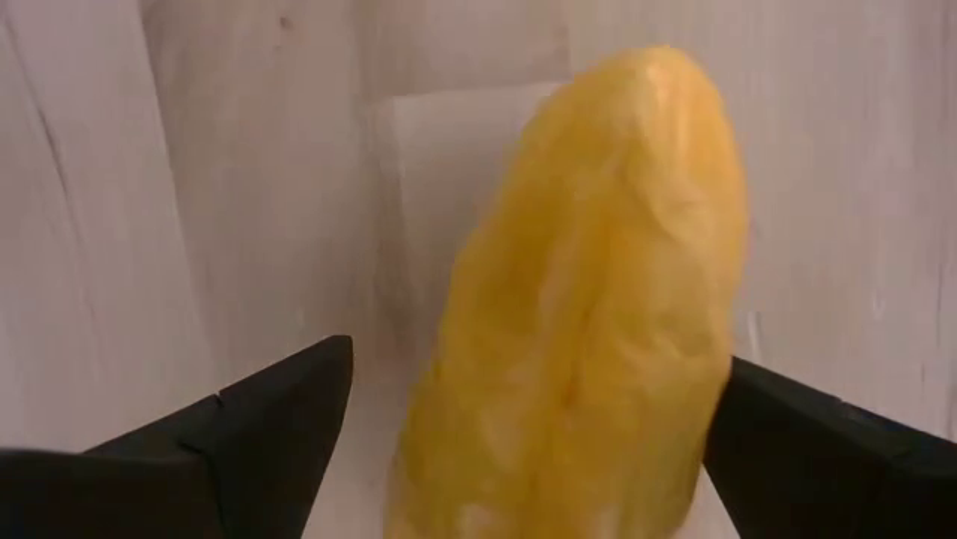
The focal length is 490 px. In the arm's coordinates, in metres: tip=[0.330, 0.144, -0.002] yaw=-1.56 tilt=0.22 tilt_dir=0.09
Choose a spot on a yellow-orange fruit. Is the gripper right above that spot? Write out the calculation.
Yellow-orange fruit: pixel (598, 301)
Spot straight below the gripper: (521, 355)
Error right in the image ~ 0.008 m
Error up in the image ~ 0.020 m
Image right, in the arm's axes = (cos(yaw), sin(yaw)) = (cos(-1.56), sin(-1.56)) = (0.011, -1.000)
Image up, in the arm's axes = (-sin(yaw), cos(yaw)) = (1.000, 0.011)
Move = error right * image right + error up * image up = 0.008 * (0.011, -1.000) + 0.020 * (1.000, 0.011) = (0.020, -0.008) m
New position = tip + move = (0.330, 0.144) + (0.020, -0.008) = (0.350, 0.136) m
Length of the move = sqrt(0.020**2 + (-0.008)**2) = 0.022 m
Lined up (within 0.02 m)? 0.022 >= 0.02, so no
